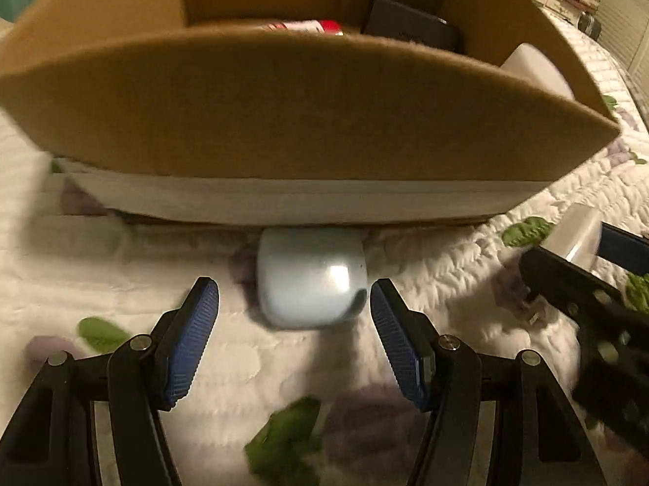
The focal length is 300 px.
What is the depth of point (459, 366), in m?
0.063
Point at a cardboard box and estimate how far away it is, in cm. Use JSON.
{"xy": [304, 126], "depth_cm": 6.4}
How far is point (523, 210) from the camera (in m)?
0.142
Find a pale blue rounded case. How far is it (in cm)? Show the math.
Position in the image: (311, 278)
Edges: (255, 279), (367, 278)
Span in pixels = √((367 − 255)² + (279 − 278)²) = 112 px
Physical span ≈ 4.7 cm
Depth = focal length × physical span ÷ span in pixels = 300 × 4.7 ÷ 112 = 12.6 cm
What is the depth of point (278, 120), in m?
0.061
